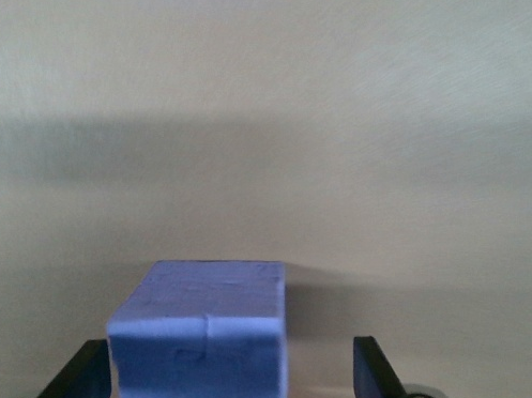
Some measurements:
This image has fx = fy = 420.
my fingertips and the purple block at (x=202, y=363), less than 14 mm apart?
No
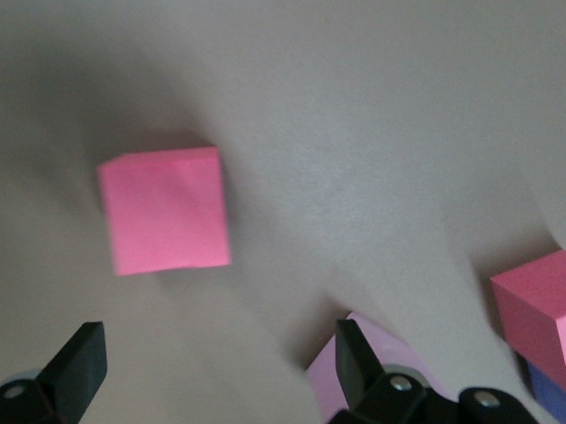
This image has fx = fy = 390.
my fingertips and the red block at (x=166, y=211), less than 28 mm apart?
No
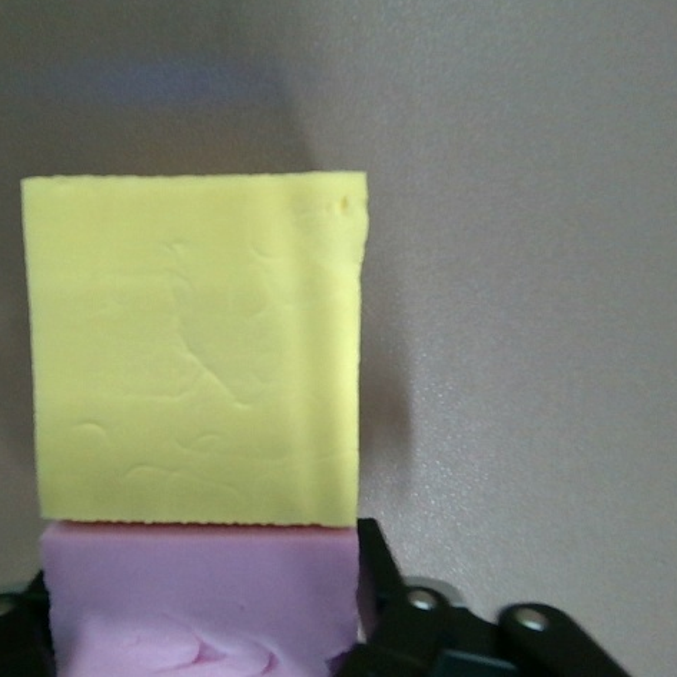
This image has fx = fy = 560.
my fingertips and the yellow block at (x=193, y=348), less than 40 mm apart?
No
